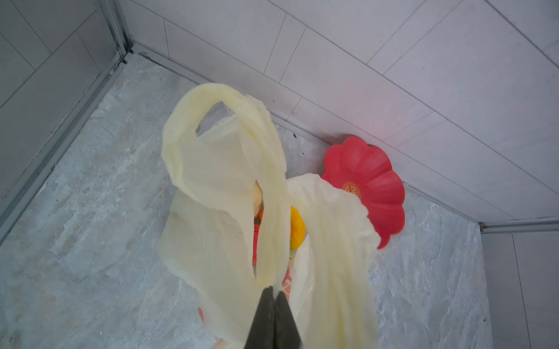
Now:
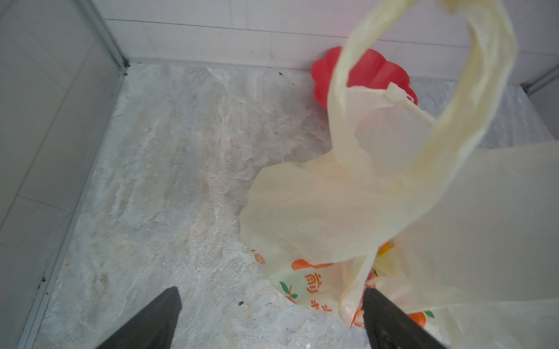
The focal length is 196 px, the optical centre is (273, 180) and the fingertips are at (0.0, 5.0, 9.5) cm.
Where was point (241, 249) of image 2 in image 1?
[195, 333]
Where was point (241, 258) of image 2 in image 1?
[192, 344]
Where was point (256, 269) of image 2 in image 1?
out of view
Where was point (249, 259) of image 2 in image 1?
[200, 347]
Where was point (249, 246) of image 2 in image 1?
[209, 331]
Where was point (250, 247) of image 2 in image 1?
[210, 332]
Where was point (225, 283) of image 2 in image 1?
out of view
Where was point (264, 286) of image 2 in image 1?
out of view
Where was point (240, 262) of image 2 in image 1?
[189, 348]
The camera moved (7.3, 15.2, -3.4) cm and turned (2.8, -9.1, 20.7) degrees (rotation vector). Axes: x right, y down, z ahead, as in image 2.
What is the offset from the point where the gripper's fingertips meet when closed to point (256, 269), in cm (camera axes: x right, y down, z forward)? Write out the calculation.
In image 1: out of view, so can't triangulate
Depth by eye: about 33.7 cm
Right of the camera: about -3.0 cm
Down from the camera: about 14.4 cm
From the fingertips = (right, down, depth) - fingertips = (-3.0, 14.4, 33.7) - (0.0, 5.0, 9.5) = (-3.0, 9.4, 24.2) cm
Between the fingers? no
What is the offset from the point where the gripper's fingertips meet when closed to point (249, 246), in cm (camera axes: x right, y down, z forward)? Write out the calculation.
In image 1: (209, 331)
Lens distortion: small
Without the rotation = (209, 331) rotated by (-2.8, 9.1, -20.7) degrees = (299, 352)
Parallax in y = 352 - 246 = 106 px
Pixels from centre = 352 - 180 = 172 px
Depth = (focal length * move down - pixels from centre * move ahead) / parallax = (196 * 15.2 - 172 * (-3.4)) / 106 = (2979.2 - (-584.8)) / 106 = 3564 / 106 = 33.6 cm
Right of the camera: about -4.0 cm
Down from the camera: about 10.6 cm
From the fingertips = (right, down, depth) - fingertips = (-4.0, 10.6, 33.6) - (0.0, 5.0, 9.5) = (-4.0, 5.6, 24.1) cm
Between the fingers? no
